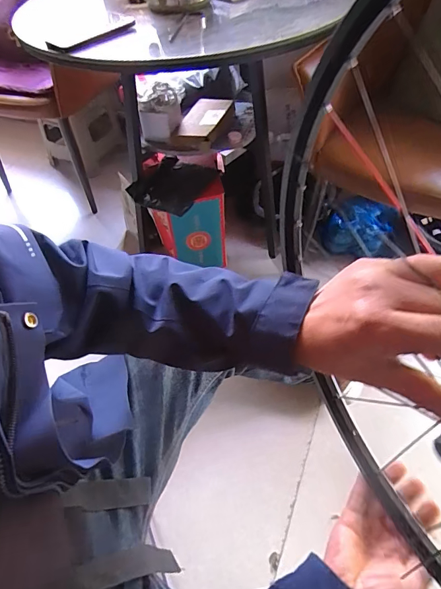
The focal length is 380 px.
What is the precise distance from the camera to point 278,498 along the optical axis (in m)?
0.852

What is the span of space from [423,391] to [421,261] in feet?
0.298

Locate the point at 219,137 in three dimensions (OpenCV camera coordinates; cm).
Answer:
(-0.3, -40.3, 96.2)

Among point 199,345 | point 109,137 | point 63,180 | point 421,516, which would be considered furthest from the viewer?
point 63,180

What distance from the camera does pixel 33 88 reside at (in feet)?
3.697

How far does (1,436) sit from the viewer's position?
0.224 metres

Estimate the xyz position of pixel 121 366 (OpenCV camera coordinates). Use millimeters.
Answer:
(-152, 110, 594)

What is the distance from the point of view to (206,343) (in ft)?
1.166

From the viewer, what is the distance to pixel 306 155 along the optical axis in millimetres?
375

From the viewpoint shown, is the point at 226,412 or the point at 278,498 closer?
the point at 278,498

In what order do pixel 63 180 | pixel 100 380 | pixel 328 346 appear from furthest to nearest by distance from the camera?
pixel 63 180 → pixel 100 380 → pixel 328 346

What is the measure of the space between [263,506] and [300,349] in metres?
0.670

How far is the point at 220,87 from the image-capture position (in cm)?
110.2

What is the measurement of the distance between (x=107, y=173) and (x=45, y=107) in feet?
1.614

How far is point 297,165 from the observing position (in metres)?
0.389

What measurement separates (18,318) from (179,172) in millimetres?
899

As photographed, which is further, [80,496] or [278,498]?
[278,498]

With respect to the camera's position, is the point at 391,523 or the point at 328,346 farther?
the point at 391,523

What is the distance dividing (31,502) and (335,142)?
0.864m

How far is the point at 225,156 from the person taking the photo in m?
1.259

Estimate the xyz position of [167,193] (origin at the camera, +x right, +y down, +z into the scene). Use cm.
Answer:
(-14.7, -27.8, 103.5)

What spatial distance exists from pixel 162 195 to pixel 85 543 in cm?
81.2

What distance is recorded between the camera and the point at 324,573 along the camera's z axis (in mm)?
422
